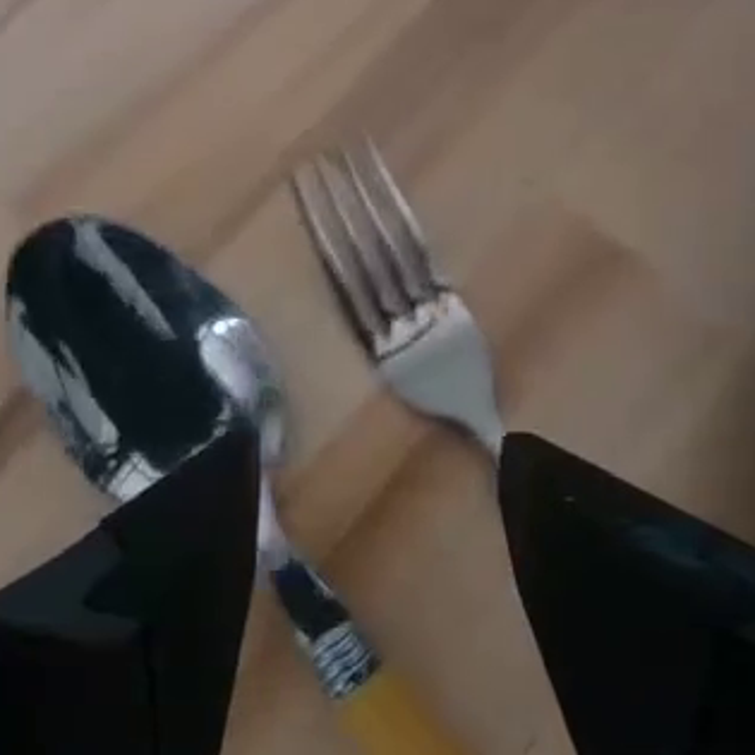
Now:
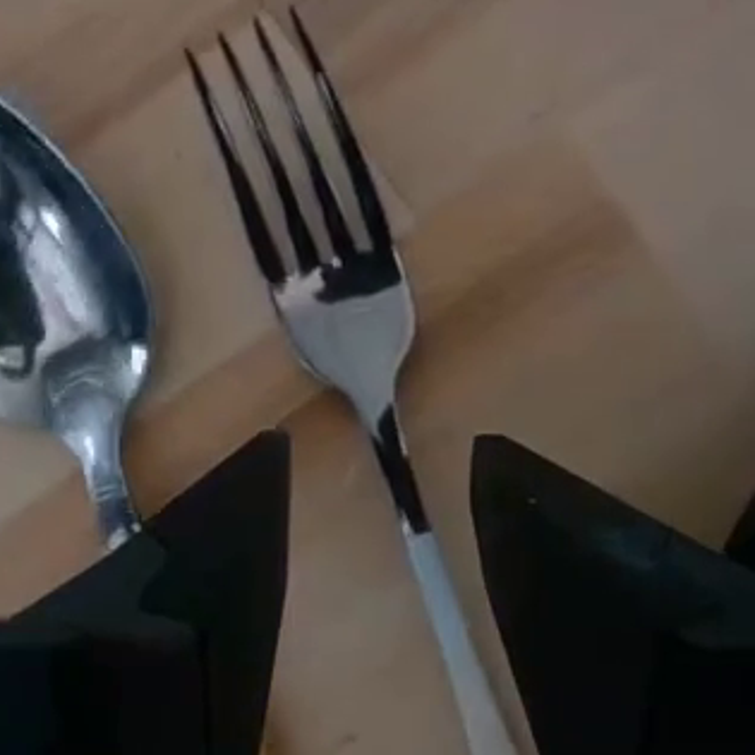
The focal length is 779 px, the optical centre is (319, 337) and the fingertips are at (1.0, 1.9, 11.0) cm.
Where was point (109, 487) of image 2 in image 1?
[278, 554]
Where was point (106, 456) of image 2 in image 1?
[270, 524]
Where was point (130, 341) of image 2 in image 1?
[263, 421]
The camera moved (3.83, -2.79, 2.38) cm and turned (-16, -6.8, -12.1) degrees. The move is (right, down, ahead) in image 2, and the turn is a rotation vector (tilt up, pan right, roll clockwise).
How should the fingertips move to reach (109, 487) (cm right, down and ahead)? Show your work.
Same point in image 1: (278, 554)
Lens distortion: small
Corrected for the turn = (278, 554) rotated by (16, 6.8, 12.1) degrees = (350, 329)
Shift in x = 350 - 109 = 241 px
Pixels from centre = 350 - 319 = 31 px
Depth = (focal length * move right - pixels from centre * move ahead) / shift = (779 * 3.83 - 31 * 2.38) / 241 = (2983.57 - 73.78) / 241 = 2909.79 / 241 = 12.1 cm
Right of the camera = (x - centre x) * depth / focal length = (109 - 319) * 12.1 / 779 = -3.3 cm
Down from the camera = (y - centre y) * depth / focal length = (487 - 337) * 12.1 / 779 = 2.3 cm
From the fingertips = (right, down, depth) - fingertips = (-3.3, 2.3, 12.1) - (1.0, 1.9, 11.0) = (-4.3, 0.4, 1.1) cm
Is that point where the fingertips would close? maybe
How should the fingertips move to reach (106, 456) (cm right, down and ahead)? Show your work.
Same point in image 1: (270, 524)
Lens distortion: small
Corrected for the turn = (270, 524) rotated by (16, 6.8, 12.1) degrees = (348, 300)
Shift in x = 348 - 106 = 242 px
Pixels from centre = 348 - 319 = 29 px
Depth = (focal length * move right - pixels from centre * move ahead) / shift = (779 * 3.83 - 29 * 2.38) / 242 = (2983.57 - 69.02) / 242 = 2914.55 / 242 = 12.0 cm
Right of the camera = (x - centre x) * depth / focal length = (106 - 319) * 12.0 / 779 = -3.3 cm
Down from the camera = (y - centre y) * depth / focal length = (456 - 337) * 12.0 / 779 = 1.8 cm
From the fingertips = (right, down, depth) - fingertips = (-3.3, 1.8, 12.0) - (1.0, 1.9, 11.0) = (-4.3, -0.1, 1.0) cm
Is that point where the fingertips would close? maybe
